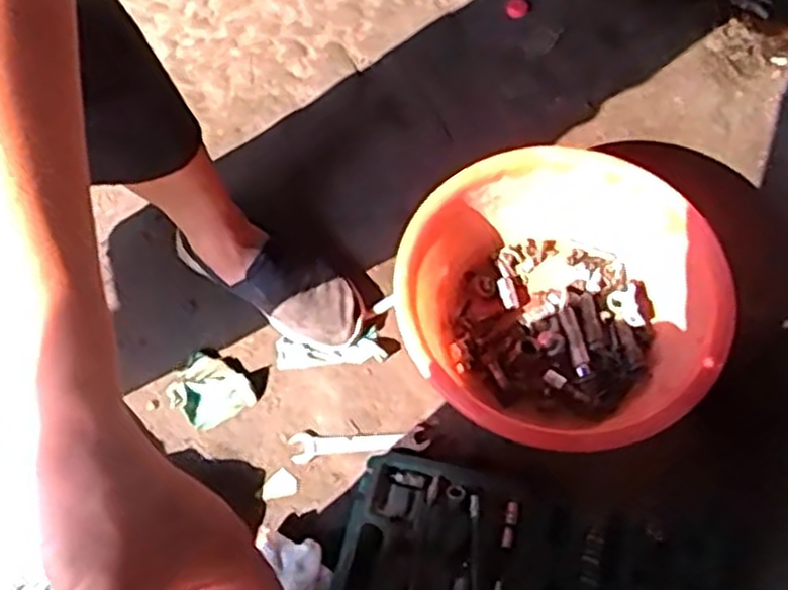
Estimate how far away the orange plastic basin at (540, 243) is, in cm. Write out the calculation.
Edges: (393, 299), (736, 299)
Physical size ≈ 40.4 cm
Apparent size = 736 - 393 = 343 px
Focal length ≈ 780 px
Distance from the camera = focal length · physical size / apparent size = 780 · 40.4 / 343 = 91.9 cm
